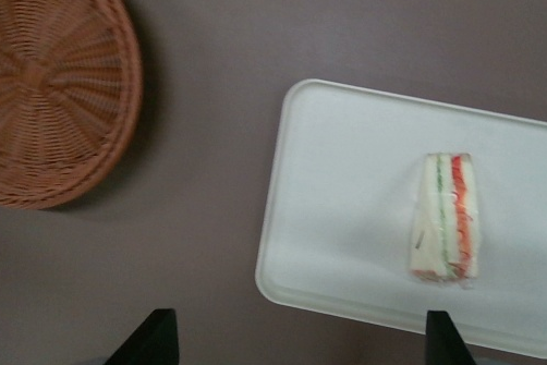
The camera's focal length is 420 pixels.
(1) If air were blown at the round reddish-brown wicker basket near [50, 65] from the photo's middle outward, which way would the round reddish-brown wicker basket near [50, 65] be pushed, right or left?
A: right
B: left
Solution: B
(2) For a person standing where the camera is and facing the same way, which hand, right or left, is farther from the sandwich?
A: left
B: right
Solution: A
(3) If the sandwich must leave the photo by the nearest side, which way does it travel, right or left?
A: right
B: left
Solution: A
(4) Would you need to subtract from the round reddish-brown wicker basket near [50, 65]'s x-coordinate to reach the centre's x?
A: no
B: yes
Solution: A
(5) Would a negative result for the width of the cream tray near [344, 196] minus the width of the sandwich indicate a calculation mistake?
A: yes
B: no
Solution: A
